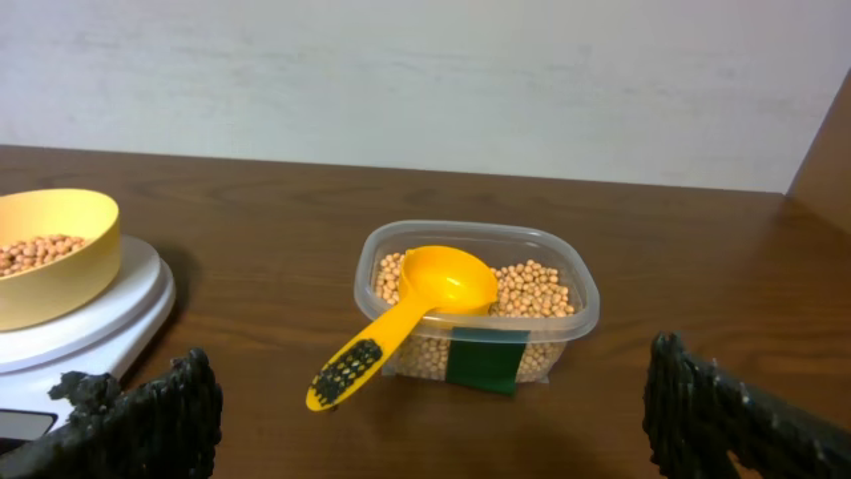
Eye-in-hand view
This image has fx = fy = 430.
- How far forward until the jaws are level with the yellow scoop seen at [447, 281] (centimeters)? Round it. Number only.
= 18
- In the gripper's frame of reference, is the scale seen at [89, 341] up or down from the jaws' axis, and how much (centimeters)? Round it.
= down by 10
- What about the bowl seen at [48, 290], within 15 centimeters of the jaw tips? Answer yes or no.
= no
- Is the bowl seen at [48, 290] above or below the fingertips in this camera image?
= above
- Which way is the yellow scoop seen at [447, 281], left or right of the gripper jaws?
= right
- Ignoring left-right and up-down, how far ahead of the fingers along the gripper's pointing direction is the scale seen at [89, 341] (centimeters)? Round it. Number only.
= 14
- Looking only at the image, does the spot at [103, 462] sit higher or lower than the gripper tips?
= lower
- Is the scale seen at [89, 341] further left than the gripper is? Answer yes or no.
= yes
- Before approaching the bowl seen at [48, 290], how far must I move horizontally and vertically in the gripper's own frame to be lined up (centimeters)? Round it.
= left by 22, then down by 6
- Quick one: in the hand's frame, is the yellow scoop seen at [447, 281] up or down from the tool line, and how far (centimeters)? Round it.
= down by 8
